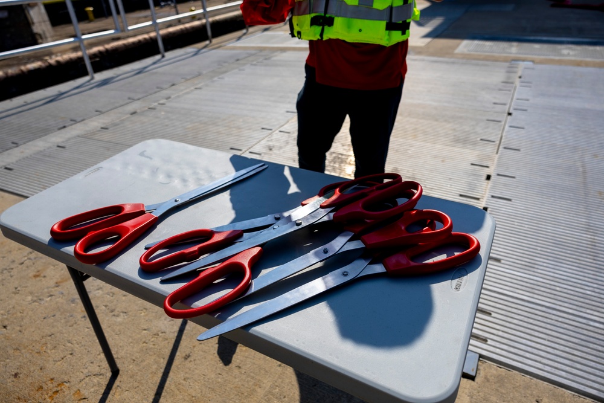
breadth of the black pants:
35 centimeters
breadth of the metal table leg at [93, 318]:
2 centimeters
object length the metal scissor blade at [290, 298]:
40 centimeters
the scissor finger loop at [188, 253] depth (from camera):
116 centimeters
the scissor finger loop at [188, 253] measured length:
25 centimeters
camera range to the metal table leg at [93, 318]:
165 centimeters
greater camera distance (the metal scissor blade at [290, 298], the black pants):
the black pants
